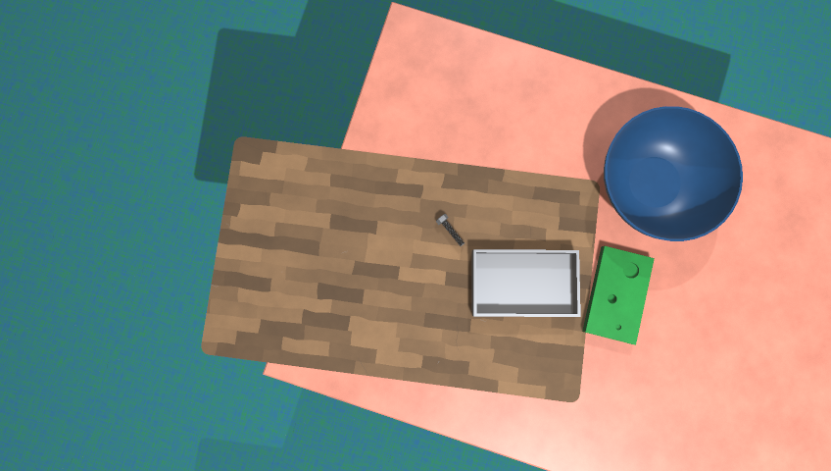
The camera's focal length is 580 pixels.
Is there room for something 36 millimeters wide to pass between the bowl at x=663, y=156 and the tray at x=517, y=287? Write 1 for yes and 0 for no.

1

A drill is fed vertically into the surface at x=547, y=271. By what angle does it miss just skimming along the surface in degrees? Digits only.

90

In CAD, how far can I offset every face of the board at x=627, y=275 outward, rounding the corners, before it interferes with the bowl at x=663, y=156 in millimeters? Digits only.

34

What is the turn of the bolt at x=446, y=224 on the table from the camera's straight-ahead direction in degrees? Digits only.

35

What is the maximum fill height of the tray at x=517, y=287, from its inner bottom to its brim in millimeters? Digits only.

22

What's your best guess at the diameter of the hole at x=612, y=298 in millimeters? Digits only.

13

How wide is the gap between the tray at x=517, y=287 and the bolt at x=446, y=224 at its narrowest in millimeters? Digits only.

15

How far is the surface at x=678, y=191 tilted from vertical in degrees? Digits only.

84

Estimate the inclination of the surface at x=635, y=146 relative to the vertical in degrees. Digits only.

52

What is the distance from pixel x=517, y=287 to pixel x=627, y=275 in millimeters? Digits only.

154

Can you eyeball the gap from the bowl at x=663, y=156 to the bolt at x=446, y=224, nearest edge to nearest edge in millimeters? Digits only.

203

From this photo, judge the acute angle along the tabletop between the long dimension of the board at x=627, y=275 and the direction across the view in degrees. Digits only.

76

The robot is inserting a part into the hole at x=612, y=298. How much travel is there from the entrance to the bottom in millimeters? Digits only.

8

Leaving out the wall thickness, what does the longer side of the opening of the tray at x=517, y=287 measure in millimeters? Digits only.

138

